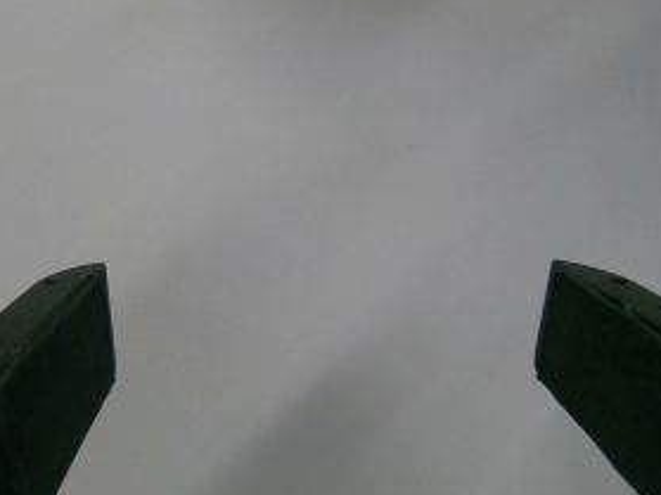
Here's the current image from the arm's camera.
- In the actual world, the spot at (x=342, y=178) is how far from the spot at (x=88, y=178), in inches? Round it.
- The segment joining the spot at (x=342, y=178) and the spot at (x=88, y=178) has a length of 4 in.
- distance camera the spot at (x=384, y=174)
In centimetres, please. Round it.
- Along the camera's viewing axis, the spot at (x=384, y=174) is 19 cm out.
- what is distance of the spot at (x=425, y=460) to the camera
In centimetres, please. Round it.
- From the viewpoint of this photo, the spot at (x=425, y=460) is 14 cm away.
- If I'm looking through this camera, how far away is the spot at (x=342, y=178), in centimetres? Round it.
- The depth of the spot at (x=342, y=178) is 19 cm.
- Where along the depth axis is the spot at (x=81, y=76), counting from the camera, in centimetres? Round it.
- Along the camera's viewing axis, the spot at (x=81, y=76) is 25 cm out.
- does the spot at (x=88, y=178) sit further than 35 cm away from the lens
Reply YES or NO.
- NO
